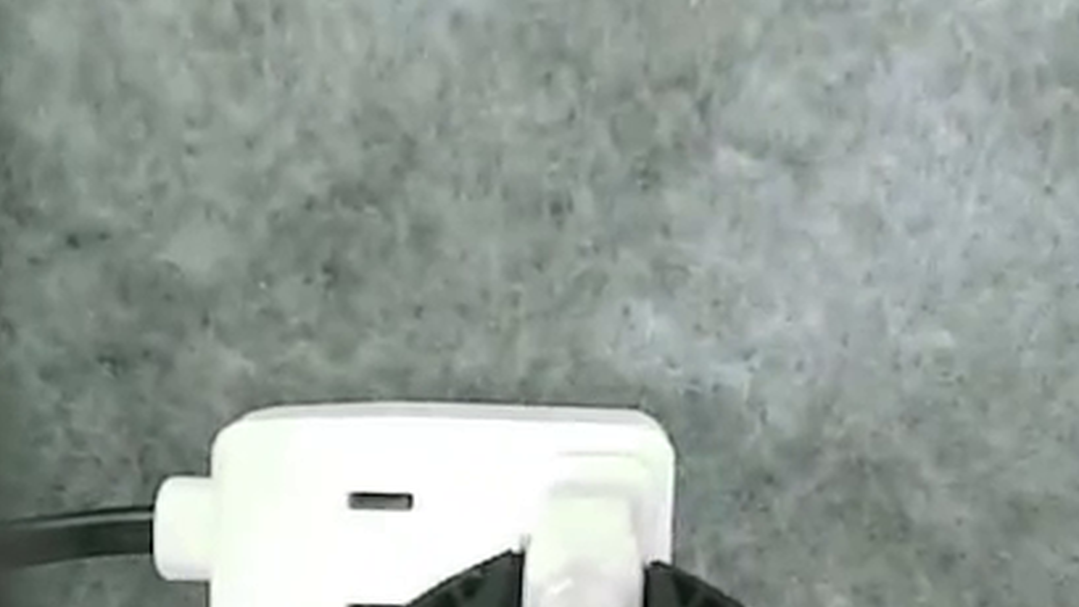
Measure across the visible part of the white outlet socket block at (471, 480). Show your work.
True size ≈ 5.5 cm
Endpoints: (176, 579), (654, 420)
Size in the image = sqrt((654 - 176)^2 + (579 - 420)^2) = 504 px
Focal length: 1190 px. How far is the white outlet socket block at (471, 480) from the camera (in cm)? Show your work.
Depth = focal length * true size / size in the image = 1190 * 5.5 / 504 = 13.0 cm
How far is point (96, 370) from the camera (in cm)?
13.7
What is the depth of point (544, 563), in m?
0.117
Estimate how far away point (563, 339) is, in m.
0.138
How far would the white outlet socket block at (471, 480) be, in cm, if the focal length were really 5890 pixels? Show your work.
Depth = focal length * true size / size in the image = 5890 * 5.5 / 504 = 64.3 cm
